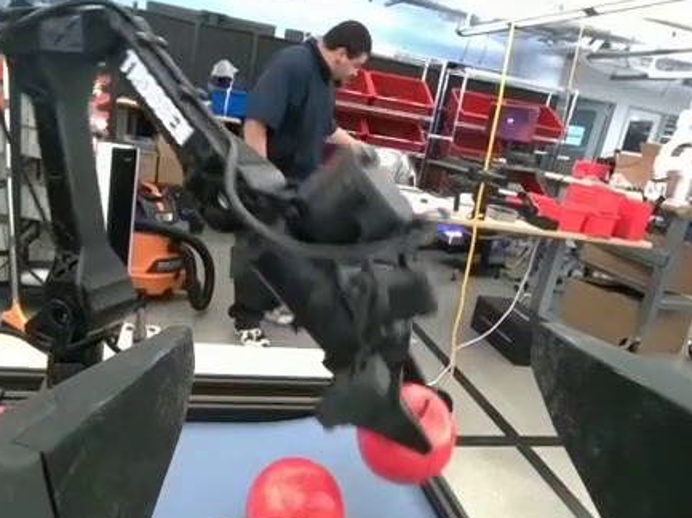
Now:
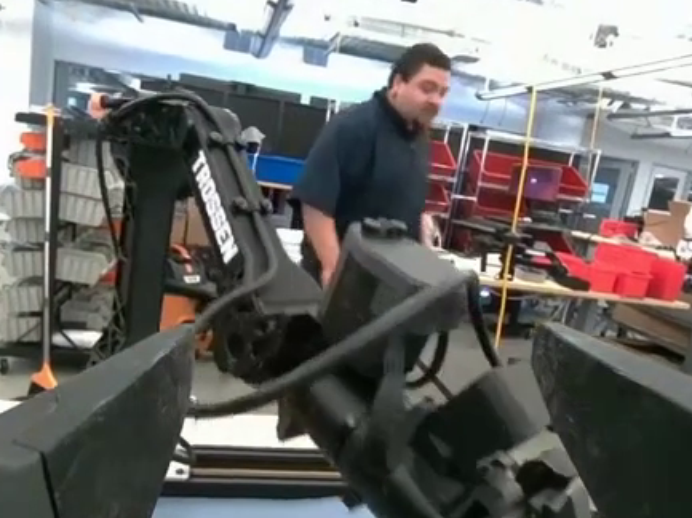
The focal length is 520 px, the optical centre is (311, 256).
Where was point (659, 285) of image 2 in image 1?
[625, 225]
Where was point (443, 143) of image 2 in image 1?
[421, 80]
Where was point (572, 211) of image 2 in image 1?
[547, 153]
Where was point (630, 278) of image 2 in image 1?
[598, 218]
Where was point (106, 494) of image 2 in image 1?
on the gripper
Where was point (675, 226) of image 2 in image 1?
[644, 167]
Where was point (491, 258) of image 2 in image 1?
[464, 197]
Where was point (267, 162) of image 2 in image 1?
[239, 97]
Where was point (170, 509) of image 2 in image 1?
hidden
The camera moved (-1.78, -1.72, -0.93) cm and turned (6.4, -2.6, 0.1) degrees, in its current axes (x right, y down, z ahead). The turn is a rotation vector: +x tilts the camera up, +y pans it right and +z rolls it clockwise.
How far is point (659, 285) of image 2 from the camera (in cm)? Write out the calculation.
In image 1: (625, 225)
Lens distortion: small
With the camera's turn undone = (625, 225) rotated by (-6.4, 2.6, -0.1) degrees = (658, 283)
Disparity in y = 283 - 285 = -2 px, too small to triangulate
Depth by eye ≈ 262.8 cm
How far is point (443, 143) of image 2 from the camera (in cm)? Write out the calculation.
In image 1: (421, 80)
Lens distortion: small
With the camera's turn undone = (421, 80) rotated by (-6.4, 2.6, -0.1) degrees = (442, 141)
Disparity in y = 141 - 143 = -2 px, too small to triangulate
Depth by eye ≈ 453.8 cm
